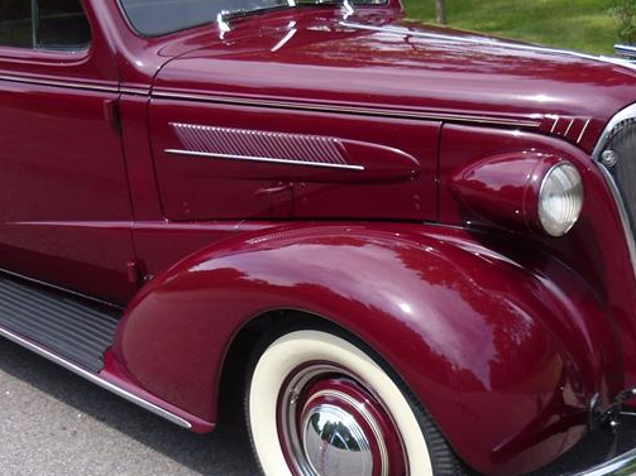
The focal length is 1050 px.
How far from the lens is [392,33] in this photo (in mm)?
3874

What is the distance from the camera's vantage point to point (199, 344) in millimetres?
3265

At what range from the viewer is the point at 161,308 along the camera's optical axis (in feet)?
11.1

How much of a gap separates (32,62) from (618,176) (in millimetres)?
2336

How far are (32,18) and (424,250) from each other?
211 cm

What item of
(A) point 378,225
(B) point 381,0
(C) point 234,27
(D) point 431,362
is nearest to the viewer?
(D) point 431,362

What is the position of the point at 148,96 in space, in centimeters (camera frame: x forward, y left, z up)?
(368, 60, 50)

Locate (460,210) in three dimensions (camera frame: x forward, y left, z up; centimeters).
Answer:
(307, -42, 8)

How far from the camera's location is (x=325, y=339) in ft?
9.79

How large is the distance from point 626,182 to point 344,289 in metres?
0.86

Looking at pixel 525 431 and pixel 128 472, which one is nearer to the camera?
pixel 525 431

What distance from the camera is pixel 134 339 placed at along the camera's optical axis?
3.49 m

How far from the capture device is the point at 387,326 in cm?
276

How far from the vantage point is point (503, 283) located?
9.38 ft

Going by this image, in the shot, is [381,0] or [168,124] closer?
[168,124]

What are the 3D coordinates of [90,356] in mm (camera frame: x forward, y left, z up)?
(3750, 813, -424)

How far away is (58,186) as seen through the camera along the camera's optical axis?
4123mm

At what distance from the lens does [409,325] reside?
2734mm

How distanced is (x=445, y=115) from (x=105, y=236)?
156 centimetres

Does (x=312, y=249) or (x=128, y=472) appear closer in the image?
(x=312, y=249)

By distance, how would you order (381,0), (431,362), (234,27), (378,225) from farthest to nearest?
(381,0)
(234,27)
(378,225)
(431,362)

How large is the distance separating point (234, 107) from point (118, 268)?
0.92m

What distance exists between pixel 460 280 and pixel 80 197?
1819 millimetres
